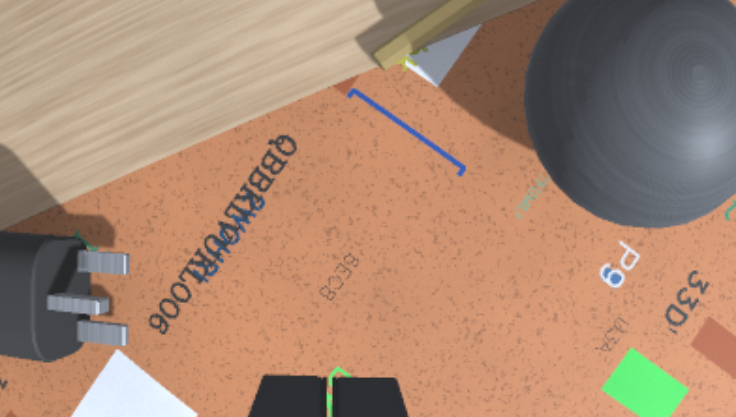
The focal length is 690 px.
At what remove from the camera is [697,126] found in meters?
0.136

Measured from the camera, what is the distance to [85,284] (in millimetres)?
204

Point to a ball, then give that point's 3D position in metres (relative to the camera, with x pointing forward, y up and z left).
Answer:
(648, 98), at (0.137, 0.022, -0.060)

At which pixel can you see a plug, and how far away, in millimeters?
[23,293], 172 millimeters

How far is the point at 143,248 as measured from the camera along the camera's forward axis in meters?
0.208

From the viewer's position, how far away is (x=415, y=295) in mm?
204

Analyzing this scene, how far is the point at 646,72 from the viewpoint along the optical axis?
0.137 metres

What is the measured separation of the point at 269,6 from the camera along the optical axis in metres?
0.206
